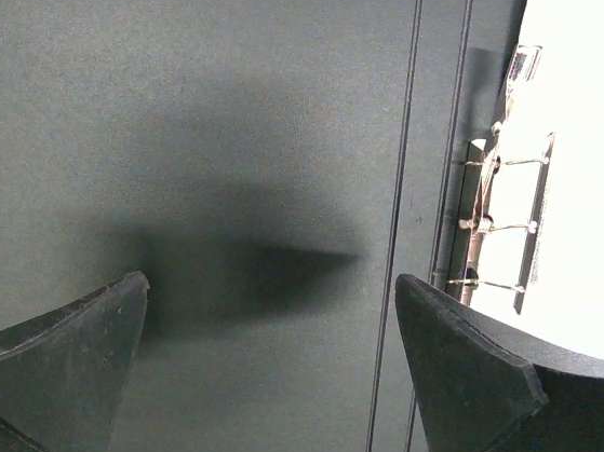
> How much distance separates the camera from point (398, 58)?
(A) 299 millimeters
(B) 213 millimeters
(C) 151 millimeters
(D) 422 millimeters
(C)
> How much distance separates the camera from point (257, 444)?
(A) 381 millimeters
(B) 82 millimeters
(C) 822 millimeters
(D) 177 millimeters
(D)
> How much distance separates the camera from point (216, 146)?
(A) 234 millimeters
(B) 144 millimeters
(B)
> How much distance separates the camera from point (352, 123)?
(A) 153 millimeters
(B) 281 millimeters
(A)
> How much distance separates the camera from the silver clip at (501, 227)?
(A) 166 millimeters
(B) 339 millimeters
(A)
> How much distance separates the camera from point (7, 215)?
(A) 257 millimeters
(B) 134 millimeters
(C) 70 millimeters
(B)
